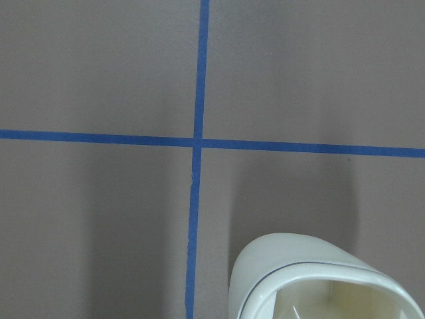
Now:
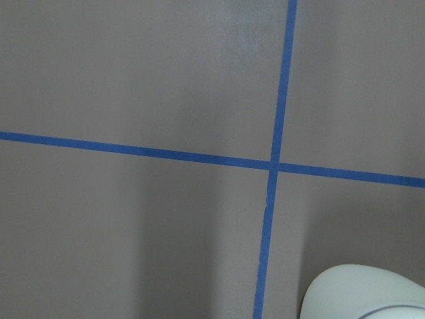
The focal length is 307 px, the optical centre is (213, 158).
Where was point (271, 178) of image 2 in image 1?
[195, 155]
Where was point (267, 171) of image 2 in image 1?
[191, 148]
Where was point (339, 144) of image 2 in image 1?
[259, 117]
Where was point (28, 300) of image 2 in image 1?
out of view
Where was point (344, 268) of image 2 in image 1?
[268, 237]
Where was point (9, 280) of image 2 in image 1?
out of view
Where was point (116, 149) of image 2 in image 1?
[33, 136]
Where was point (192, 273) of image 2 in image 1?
[121, 257]
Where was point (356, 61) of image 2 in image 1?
[271, 34]
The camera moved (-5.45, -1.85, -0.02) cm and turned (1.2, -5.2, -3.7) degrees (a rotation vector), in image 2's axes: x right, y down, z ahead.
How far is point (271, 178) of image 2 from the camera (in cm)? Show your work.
Match in image 1: (195, 155)
Lens distortion: small
Without the rotation = (195, 155) rotated by (-1.2, 5.2, 3.7) degrees = (223, 161)
Parallax in x = 223 - 271 = -48 px
Pixels from centre = 223 - 213 = 10 px
Depth = (focal length * move right - pixels from centre * move ahead) / parallax = (307 * (-5.45) - 10 * (-0.02)) / (-48) = (-1673.15 - (-0.2)) / (-48) = -1672.95 / (-48) = 34.9 cm
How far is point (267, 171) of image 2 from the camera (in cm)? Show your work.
Match in image 1: (191, 148)
Lens distortion: small
Without the rotation = (191, 148) rotated by (-1.2, 5.2, 3.7) degrees = (219, 154)
Parallax in x = 219 - 267 = -48 px
Pixels from centre = 219 - 213 = 6 px
Depth = (focal length * move right - pixels from centre * move ahead) / parallax = (307 * (-5.45) - 6 * (-0.02)) / (-48) = (-1673.15 - (-0.12)) / (-48) = -1673.03 / (-48) = 34.9 cm
